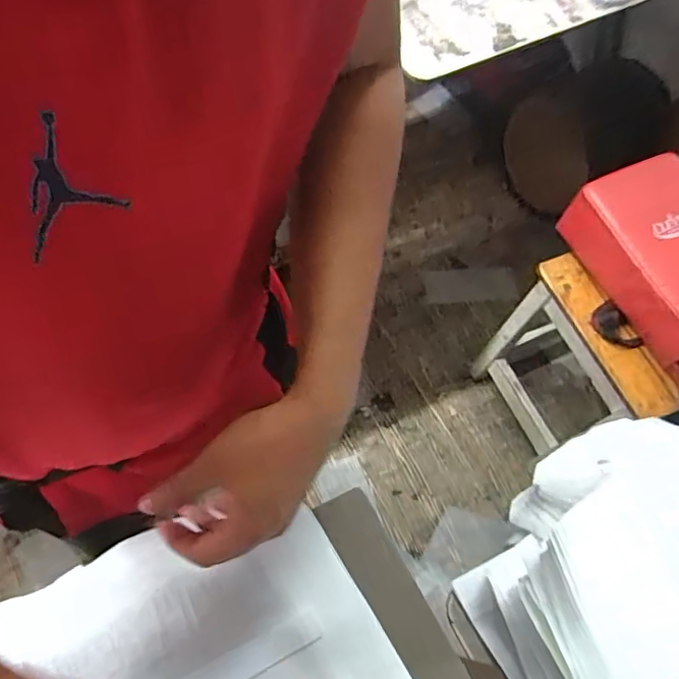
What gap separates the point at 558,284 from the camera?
3.576 ft

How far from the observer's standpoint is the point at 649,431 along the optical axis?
0.628 metres

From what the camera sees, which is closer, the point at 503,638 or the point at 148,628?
the point at 148,628

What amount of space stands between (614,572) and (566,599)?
20.7cm

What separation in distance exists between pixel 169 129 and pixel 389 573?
37.0 centimetres

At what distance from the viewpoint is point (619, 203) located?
41.40 inches

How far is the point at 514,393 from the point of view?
1.359m

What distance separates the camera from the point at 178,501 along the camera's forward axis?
346 mm

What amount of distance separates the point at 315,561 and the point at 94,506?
0.772 ft

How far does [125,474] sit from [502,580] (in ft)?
1.191

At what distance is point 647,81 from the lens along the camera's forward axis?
1.504 metres

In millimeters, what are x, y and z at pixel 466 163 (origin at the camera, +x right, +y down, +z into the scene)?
(357, -502, 1790)

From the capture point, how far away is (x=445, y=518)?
4.400 ft

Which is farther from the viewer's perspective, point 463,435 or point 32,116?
point 463,435

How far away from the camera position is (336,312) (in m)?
0.365

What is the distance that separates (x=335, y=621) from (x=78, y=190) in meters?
0.354

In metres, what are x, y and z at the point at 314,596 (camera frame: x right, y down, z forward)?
(-0.021, 0.201, 0.427)

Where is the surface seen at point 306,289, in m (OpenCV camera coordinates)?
(-0.024, -0.030, 0.380)

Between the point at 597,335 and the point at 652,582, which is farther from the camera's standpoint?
the point at 597,335

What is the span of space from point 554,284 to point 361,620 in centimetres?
81.5

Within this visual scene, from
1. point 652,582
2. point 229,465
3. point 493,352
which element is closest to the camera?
point 229,465

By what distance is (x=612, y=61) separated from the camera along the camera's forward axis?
5.144 ft

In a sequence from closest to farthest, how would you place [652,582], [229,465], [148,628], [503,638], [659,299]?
[229,465]
[148,628]
[503,638]
[652,582]
[659,299]
